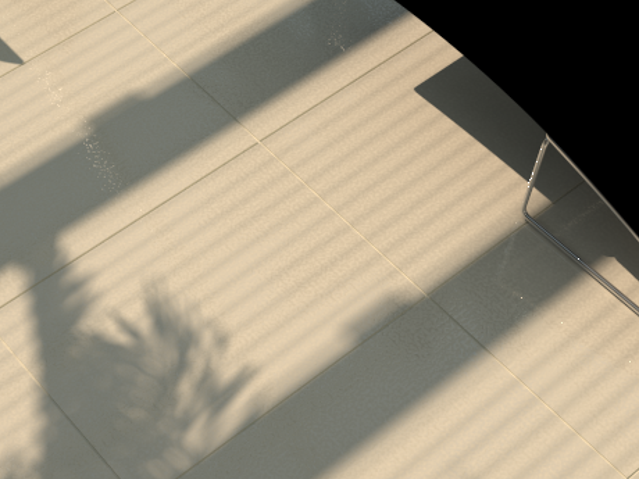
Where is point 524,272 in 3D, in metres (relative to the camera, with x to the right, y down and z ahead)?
(0.65, 0.11, 3.95)

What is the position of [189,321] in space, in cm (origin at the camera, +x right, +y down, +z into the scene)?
(-41, 26, 376)

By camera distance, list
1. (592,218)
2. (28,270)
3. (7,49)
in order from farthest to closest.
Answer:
(7,49)
(592,218)
(28,270)

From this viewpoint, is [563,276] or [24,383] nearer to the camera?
[24,383]

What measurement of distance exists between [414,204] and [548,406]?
83cm

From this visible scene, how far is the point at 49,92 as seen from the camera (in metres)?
4.29

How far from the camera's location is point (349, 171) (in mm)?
4149

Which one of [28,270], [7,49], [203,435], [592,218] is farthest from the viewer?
[7,49]

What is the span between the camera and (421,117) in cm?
431

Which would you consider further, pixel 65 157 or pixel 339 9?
pixel 339 9

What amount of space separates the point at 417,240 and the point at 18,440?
56.4 inches

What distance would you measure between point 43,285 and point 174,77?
0.98 metres

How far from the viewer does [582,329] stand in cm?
383

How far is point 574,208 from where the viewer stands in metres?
4.11

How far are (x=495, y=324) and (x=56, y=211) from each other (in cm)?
147

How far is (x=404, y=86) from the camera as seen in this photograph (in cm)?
439

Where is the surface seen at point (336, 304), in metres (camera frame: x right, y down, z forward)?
(0.05, 0.21, 3.83)

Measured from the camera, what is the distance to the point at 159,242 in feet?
12.9

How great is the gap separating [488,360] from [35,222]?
152cm

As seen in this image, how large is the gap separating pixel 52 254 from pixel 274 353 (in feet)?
2.64

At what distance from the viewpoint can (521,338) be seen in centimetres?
380

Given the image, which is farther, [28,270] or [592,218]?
[592,218]

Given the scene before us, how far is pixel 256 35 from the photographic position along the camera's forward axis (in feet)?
14.8
